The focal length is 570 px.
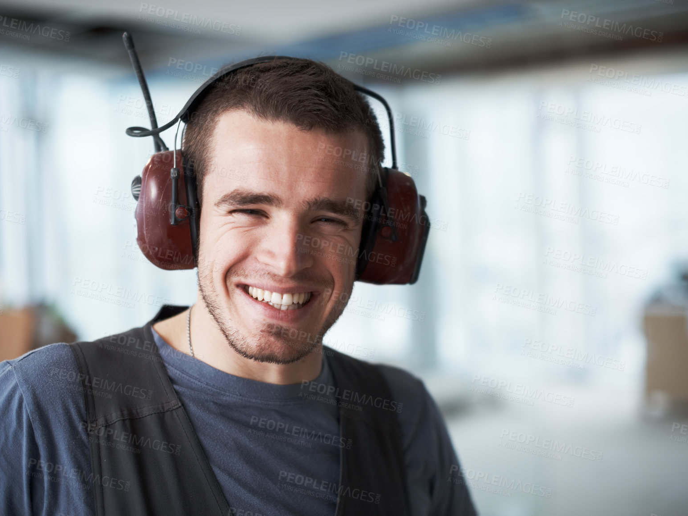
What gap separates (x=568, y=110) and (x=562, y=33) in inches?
22.3

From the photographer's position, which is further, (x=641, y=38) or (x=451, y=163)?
(x=451, y=163)

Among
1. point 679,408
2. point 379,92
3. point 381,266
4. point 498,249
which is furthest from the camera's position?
point 379,92

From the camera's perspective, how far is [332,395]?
1.19 m

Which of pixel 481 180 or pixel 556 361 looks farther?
pixel 481 180

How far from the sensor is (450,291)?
5.45 meters

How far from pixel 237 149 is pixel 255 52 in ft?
16.0

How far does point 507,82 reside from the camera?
4.78 metres

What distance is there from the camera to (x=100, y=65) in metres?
5.76

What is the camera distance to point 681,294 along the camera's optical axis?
4.00m

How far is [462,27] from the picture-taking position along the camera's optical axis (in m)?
4.59

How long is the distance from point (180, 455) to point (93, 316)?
5.87 metres

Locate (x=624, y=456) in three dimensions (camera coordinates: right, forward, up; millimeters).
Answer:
(1937, 3929, -1374)

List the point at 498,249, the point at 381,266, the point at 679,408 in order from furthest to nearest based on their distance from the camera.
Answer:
1. the point at 498,249
2. the point at 679,408
3. the point at 381,266

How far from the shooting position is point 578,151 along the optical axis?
4.23 meters

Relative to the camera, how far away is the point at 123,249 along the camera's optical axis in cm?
643

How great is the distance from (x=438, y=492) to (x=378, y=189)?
67cm

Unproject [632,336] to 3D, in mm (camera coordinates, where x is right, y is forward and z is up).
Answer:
(2118, 4171, -577)

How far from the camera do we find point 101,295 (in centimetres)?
658

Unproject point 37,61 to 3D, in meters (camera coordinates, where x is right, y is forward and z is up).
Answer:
(-2.96, 5.52, 1.90)

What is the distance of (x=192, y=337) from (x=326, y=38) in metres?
4.56

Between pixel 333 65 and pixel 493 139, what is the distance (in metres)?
1.74
